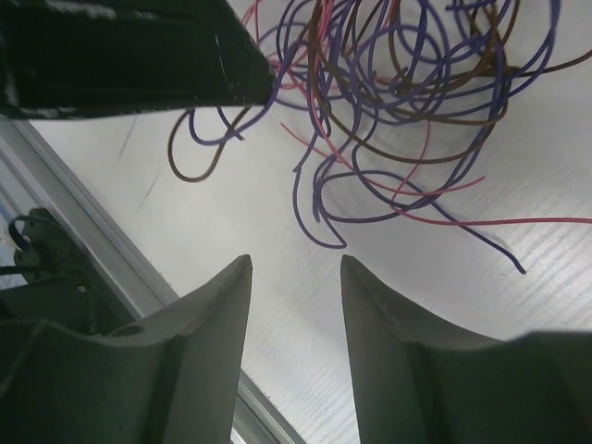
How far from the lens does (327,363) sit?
0.210 m

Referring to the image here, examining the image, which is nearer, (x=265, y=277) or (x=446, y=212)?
(x=446, y=212)

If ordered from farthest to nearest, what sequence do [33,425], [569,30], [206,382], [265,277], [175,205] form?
[175,205]
[265,277]
[569,30]
[206,382]
[33,425]

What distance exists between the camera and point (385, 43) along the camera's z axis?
177mm

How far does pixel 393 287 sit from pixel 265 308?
8.2 cm

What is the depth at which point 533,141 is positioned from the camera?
154 mm

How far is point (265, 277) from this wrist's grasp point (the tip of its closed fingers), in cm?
7.7

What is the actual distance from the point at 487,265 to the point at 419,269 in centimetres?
3.1

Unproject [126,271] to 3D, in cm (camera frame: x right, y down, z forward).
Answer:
(-13.4, 3.5, 28.1)

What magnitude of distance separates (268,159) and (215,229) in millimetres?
61

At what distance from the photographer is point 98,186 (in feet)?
0.943

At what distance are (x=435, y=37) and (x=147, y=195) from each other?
0.686 ft

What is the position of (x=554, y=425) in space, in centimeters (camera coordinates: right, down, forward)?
(2.3, 1.8, 3.2)

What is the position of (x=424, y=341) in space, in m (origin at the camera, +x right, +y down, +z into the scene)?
(0.022, 0.020, 0.064)

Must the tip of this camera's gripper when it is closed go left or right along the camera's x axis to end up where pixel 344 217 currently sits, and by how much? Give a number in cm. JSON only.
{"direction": "right", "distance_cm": 2.7}

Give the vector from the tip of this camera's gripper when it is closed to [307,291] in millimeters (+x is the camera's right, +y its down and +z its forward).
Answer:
(7, 20, 61)

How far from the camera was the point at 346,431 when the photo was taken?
20.9 cm

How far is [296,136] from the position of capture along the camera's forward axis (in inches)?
8.01

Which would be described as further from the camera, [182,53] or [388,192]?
[388,192]

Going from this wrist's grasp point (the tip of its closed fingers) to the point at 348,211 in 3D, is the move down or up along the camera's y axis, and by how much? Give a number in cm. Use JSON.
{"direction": "up", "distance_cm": 2.6}

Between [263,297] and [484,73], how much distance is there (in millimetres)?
167

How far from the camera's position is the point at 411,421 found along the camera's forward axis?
6.6cm

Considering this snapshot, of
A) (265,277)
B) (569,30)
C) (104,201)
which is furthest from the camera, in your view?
(104,201)

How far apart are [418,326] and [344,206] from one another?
122 mm

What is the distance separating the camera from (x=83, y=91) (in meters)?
0.085

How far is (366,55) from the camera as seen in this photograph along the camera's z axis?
0.591ft
